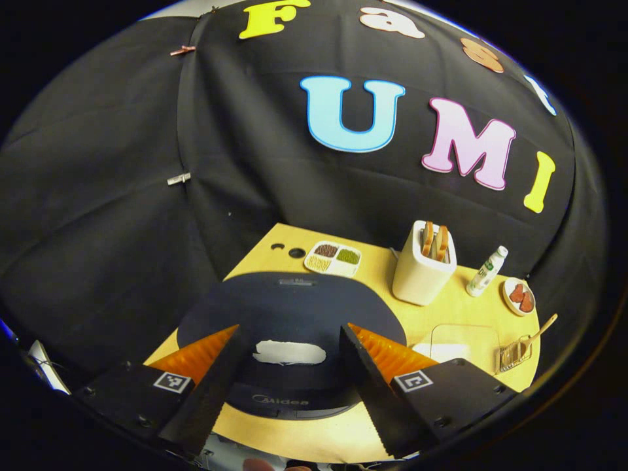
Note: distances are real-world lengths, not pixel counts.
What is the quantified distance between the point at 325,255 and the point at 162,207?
26.39 inches

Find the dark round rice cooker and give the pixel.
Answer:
[293,307]

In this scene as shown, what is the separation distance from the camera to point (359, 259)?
0.675 m

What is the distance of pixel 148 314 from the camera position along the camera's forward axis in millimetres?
646

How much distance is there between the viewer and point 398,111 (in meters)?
0.523

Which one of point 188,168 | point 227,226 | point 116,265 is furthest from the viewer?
point 227,226

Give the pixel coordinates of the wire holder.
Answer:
(514, 353)

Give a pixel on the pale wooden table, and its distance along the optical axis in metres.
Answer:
[457, 307], 0.494 metres

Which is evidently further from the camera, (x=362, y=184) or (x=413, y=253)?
(x=362, y=184)

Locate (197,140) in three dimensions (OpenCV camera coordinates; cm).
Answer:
(-46.8, -45.2, 68.0)

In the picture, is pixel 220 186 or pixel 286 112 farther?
pixel 220 186

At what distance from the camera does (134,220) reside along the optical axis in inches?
21.70

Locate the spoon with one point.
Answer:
[542,329]

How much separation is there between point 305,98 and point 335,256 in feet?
2.032

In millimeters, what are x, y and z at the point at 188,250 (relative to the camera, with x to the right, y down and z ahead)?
(-588, 82, 853)

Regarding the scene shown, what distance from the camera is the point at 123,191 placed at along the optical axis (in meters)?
0.476

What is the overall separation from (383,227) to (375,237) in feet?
0.178

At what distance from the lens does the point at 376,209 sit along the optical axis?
74.2cm

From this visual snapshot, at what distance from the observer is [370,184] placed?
692mm

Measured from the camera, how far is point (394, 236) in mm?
790

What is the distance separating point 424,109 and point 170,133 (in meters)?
0.931
